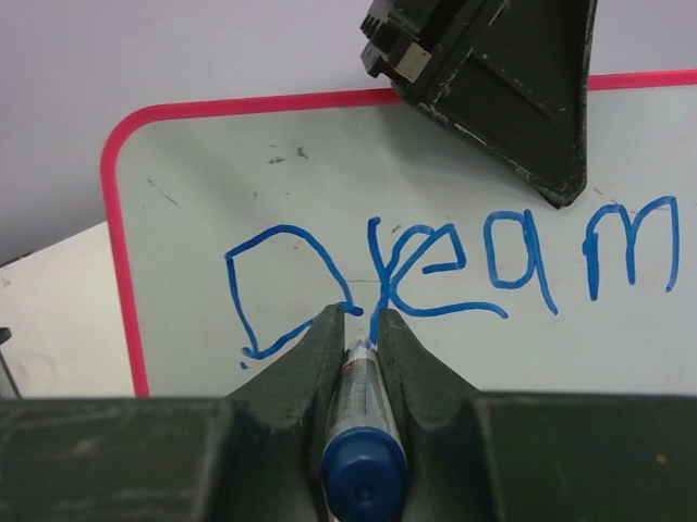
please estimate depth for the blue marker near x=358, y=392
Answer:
approx. 9 centimeters
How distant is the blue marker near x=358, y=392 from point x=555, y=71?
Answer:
approx. 13 centimeters
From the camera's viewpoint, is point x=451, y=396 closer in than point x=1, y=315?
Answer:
yes
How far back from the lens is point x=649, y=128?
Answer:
approx. 18 centimeters
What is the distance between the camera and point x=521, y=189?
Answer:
approx. 18 centimeters
